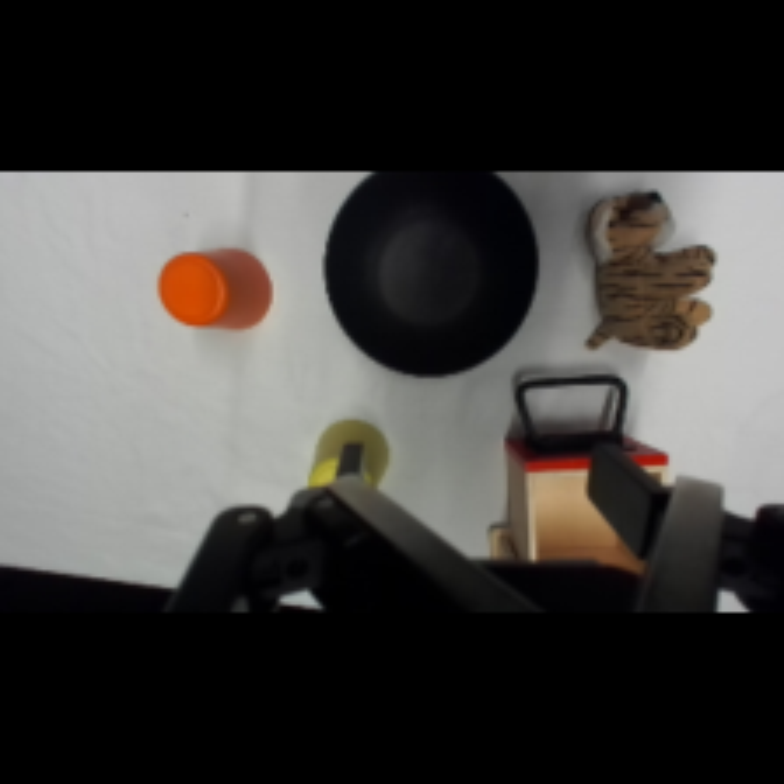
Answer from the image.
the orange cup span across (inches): 2.3
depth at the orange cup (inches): 13.3
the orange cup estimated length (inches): 3.8
